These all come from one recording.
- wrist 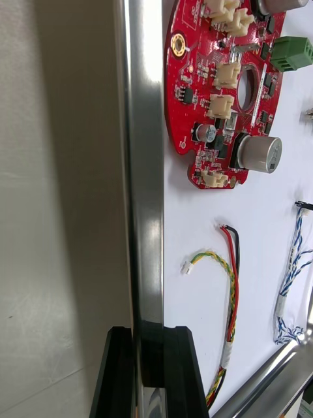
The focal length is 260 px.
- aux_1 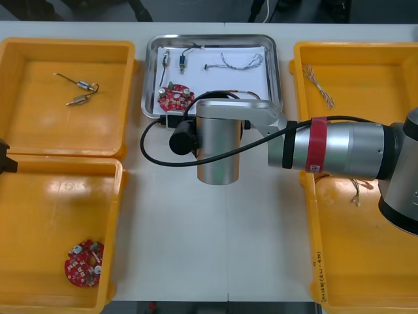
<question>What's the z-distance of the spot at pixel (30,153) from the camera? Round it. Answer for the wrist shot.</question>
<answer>The depth at the spot at pixel (30,153) is 9 centimeters.</answer>
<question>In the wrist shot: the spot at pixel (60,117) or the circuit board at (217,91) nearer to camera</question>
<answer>Of the two, the spot at pixel (60,117) and the circuit board at (217,91), the one nearest the camera is the spot at pixel (60,117).</answer>
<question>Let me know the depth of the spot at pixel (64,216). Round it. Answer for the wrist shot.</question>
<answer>The spot at pixel (64,216) sits 10 centimeters from the camera.</answer>
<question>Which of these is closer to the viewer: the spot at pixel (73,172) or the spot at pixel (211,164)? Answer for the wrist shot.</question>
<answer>Weighing the spot at pixel (73,172) against the spot at pixel (211,164) for camera distance, the nearer is the spot at pixel (73,172).</answer>
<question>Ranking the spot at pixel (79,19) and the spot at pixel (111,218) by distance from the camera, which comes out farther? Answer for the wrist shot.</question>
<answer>Depth comparison of the spot at pixel (79,19) and the spot at pixel (111,218): the farther is the spot at pixel (111,218).</answer>
